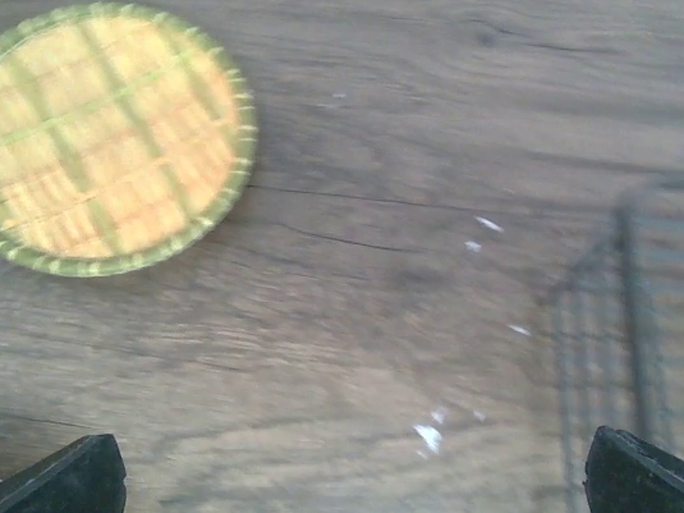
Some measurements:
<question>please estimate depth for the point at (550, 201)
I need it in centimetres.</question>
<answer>33.6 cm.</answer>
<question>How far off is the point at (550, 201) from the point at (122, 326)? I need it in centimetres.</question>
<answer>28.3 cm.</answer>
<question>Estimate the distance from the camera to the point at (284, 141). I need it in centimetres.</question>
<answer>33.4 cm.</answer>
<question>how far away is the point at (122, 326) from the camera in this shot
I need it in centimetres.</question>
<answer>29.1 cm.</answer>
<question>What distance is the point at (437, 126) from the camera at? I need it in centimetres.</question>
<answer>34.6 cm.</answer>
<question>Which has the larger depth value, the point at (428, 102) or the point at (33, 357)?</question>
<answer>The point at (428, 102).</answer>
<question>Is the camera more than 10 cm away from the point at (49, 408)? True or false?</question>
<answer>True.</answer>
